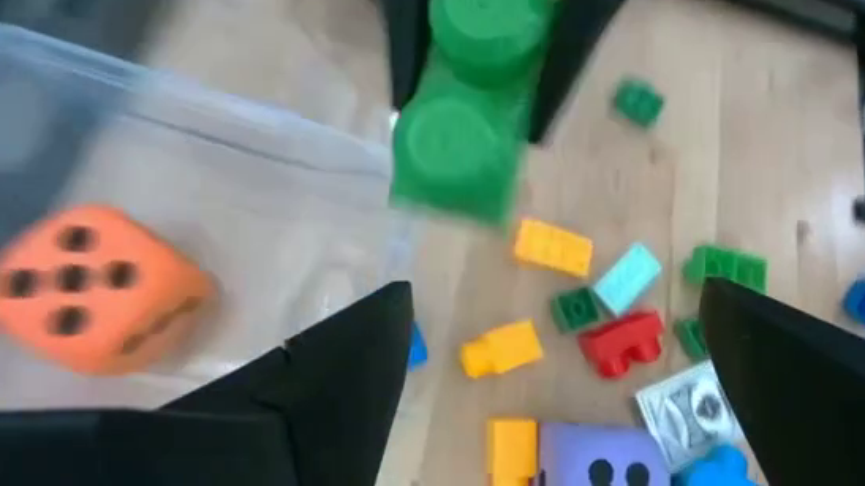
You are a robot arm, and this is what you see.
(1) If the small studded green brick at x=574, y=306 tows the orange die at x=100, y=288 behind it, which way is the pair heading in the image, right or left? Answer in JSON.
Solution: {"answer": "right"}
(2) After releasing the orange die at x=100, y=288, which way in the camera image should the wrist move to get to the small studded green brick at x=574, y=306, left or right? Answer in JSON.
Solution: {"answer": "right"}
(3) To keep the purple die at x=589, y=455 in view, which half of the photo should you cover, the right or left? Answer in JSON.
Solution: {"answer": "left"}
(4) Starting from the centre of the picture, which direction leads toward the purple die at x=589, y=455, right or left? Answer in JSON.
Solution: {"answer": "right"}
(5) If the camera moved only as far as the orange die at x=100, y=288 is away, would it still fall short of the small studded green brick at x=574, y=306? Answer in JSON.
Solution: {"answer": "yes"}
(6) Reading the picture as a north-up map, is the purple die at x=589, y=455 further south than the small studded green brick at x=574, y=306? Answer in JSON.
Solution: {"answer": "yes"}
